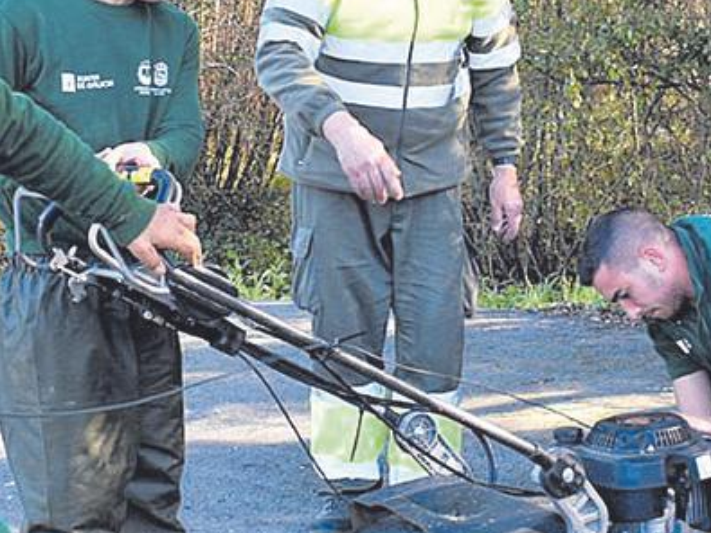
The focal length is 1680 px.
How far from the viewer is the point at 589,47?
956 centimetres

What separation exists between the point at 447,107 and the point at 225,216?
7.28 metres

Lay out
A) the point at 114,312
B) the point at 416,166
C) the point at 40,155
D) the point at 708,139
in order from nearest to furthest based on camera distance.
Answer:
1. the point at 40,155
2. the point at 114,312
3. the point at 416,166
4. the point at 708,139

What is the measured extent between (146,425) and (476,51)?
218cm

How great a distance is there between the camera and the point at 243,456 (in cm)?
697

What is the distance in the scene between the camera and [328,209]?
5825 millimetres

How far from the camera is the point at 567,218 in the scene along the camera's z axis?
10900 millimetres

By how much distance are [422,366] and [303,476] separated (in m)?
1.00

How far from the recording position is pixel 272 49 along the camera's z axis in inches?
222

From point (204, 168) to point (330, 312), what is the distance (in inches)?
284

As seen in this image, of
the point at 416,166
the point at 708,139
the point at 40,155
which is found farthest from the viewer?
the point at 708,139

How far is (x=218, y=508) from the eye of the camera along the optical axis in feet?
20.5

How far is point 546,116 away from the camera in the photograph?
10303mm

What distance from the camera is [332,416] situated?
588 cm

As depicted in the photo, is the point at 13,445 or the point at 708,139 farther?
the point at 708,139

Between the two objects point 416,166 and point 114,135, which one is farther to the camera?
point 416,166

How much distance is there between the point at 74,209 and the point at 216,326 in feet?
1.57

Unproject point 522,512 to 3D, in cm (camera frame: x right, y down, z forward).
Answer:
(43, 63, 436)

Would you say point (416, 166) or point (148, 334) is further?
point (416, 166)

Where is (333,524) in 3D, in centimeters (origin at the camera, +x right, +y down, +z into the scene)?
(-7, 87, 571)

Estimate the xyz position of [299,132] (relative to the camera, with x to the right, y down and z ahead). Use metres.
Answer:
(-0.20, -0.47, 5.88)

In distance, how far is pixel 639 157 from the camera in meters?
10.3

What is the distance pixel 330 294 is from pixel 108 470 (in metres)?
1.61
